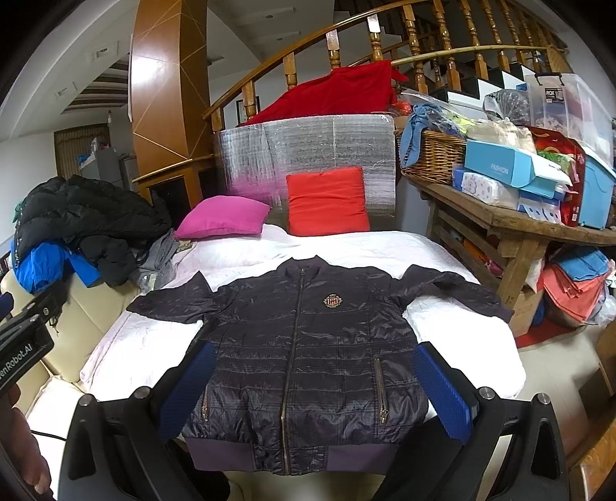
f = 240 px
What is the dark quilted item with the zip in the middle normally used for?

Wearing to keep warm

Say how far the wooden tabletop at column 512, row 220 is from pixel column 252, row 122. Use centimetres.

128.4 cm

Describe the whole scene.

A dark quilted jacket is spread out flat on a white covering, with a pink cushion and a red cushion behind it. On the right, a wooden table is piled with boxes, a basket and other items, and on the left more dark and blue clothing is heaped up. A staircase with wooden railings curves above, and black gripper parts show at the lower edges.

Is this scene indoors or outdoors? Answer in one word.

Indoors

